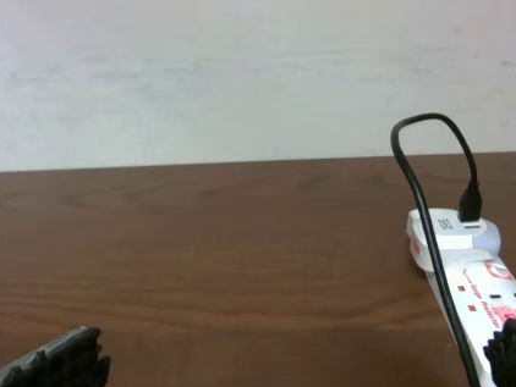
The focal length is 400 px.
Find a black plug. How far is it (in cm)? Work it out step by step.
Pixel: (471, 197)
Endpoints: (470, 183), (470, 221)
Size in the image = 221 - 183 = 38 px
True size: about 3.2 cm
Distance = focal length * true size / size in the image = 400 * 3.2 / 38 = 33.7 cm
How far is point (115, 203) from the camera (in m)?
0.534
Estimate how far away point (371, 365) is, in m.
0.286
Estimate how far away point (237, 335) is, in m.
0.320
